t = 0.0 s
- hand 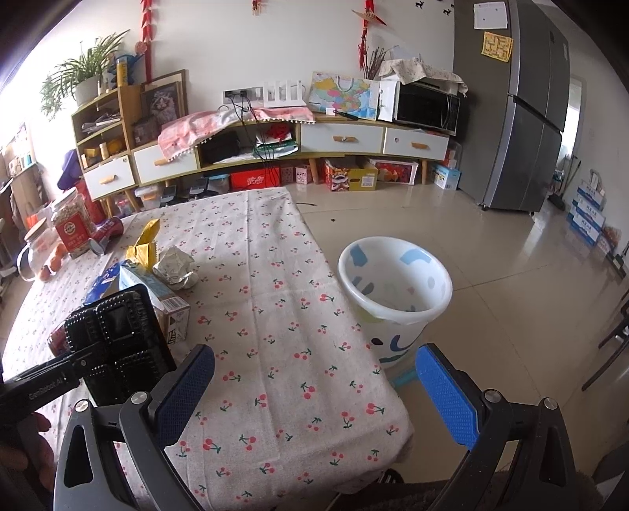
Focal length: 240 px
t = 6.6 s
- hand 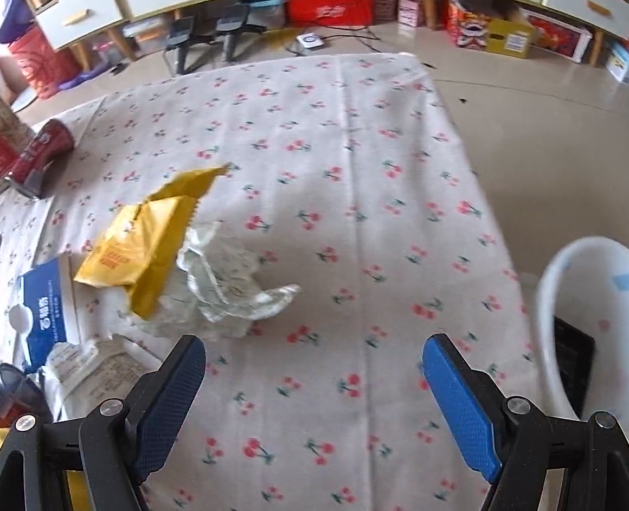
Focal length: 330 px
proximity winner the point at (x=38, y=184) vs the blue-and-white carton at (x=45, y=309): The blue-and-white carton at (x=45, y=309)
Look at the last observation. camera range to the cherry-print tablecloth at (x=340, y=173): 25 centimetres
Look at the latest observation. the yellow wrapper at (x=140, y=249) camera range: 18 centimetres
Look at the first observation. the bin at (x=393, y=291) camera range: 49 centimetres
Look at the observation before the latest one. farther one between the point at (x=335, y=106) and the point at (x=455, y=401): The point at (x=335, y=106)
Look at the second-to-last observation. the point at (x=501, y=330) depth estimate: 63 centimetres
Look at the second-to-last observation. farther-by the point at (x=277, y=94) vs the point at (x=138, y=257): 81 centimetres
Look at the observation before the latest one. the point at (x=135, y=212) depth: 116 centimetres
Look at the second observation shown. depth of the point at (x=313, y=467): 16 centimetres
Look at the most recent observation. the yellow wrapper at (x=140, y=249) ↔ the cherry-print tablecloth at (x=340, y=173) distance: 15 centimetres
